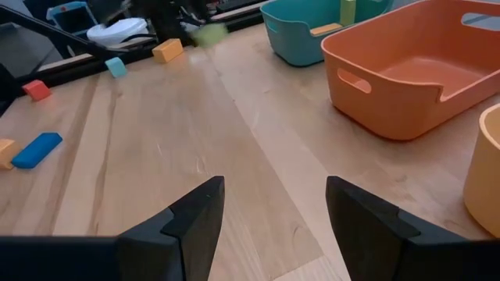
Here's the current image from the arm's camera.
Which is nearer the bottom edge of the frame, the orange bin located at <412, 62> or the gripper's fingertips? The gripper's fingertips are nearer the bottom of the frame than the orange bin located at <412, 62>.
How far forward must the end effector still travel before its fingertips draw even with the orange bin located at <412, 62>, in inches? 11.4 inches in the pointing direction.
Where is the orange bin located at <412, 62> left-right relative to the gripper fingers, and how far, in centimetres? That's 22.3 centimetres to the right.
